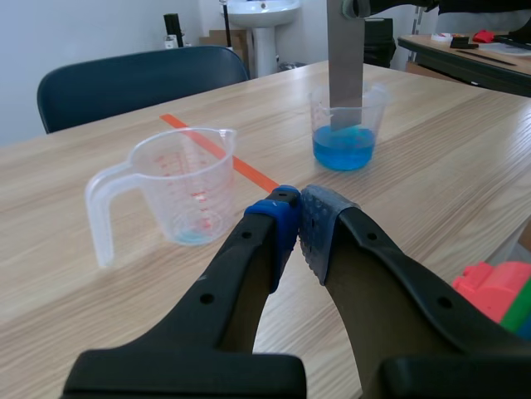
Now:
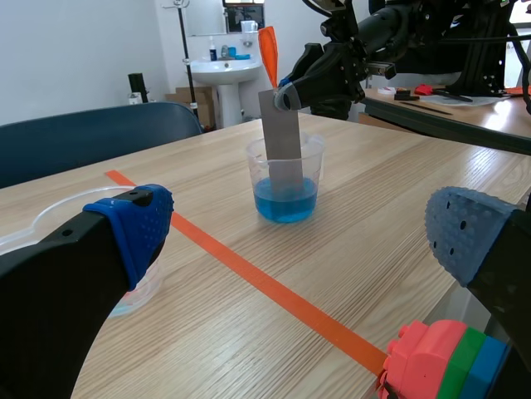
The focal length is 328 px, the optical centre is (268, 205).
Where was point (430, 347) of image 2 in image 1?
[497, 283]
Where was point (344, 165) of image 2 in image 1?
[398, 117]
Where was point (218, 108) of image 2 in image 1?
[253, 53]
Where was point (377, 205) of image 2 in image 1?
[433, 158]
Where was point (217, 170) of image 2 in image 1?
[269, 117]
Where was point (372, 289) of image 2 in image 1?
[430, 235]
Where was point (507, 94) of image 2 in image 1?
out of view
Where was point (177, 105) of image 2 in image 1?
[224, 50]
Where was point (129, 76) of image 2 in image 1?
[165, 16]
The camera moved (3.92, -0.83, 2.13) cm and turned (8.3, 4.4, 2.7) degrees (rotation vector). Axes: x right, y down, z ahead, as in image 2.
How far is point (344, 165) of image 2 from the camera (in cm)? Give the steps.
Match in image 1: (398, 117)
Lens distortion: small
With the camera's turn undone = (398, 117) rotated by (-8.3, -4.4, -2.7) degrees = (364, 163)
Parallax in x = 364 - 344 = 20 px
Pixels from centre = 364 - 268 = 96 px
Depth = (focal length × move right - pixels from centre × move ahead) / parallax = (328 × 3.92 - 96 × 2.13) / 20 = (1285.76 - 204.48) / 20 = 1081.28 / 20 = 54.1 cm
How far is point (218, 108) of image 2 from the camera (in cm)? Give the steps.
Match in image 1: (253, 53)
Lens distortion: small
With the camera's turn undone = (253, 53) rotated by (-8.3, -4.4, -2.7) degrees = (223, 108)
Parallax in x = 223 - 218 = 5 px, too small to triangulate
Estimated depth ≈ 286.7 cm
